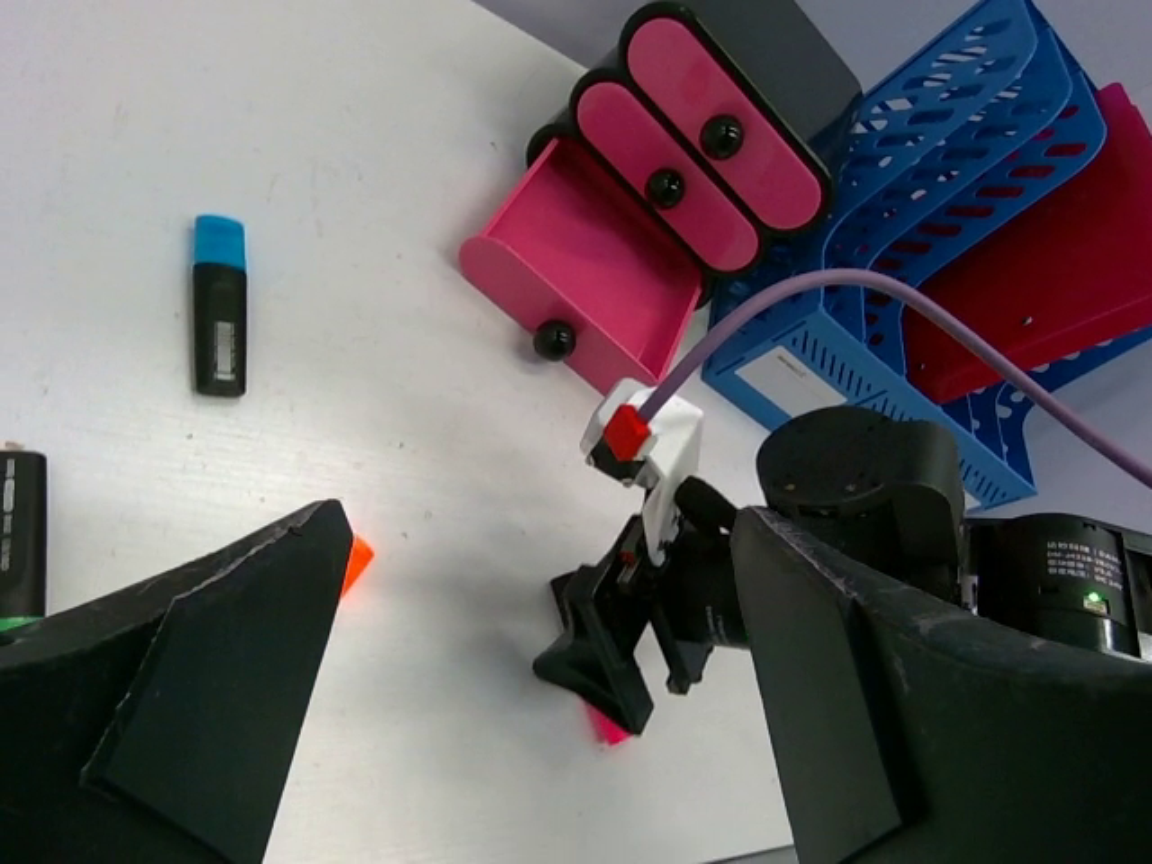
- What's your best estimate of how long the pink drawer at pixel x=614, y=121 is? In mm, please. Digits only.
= 180
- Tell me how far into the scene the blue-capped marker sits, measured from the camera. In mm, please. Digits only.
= 384
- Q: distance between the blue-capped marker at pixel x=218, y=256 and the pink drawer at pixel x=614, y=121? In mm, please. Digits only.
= 297
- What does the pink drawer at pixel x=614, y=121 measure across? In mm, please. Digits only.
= 43
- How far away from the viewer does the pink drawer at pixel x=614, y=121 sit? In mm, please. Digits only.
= 521
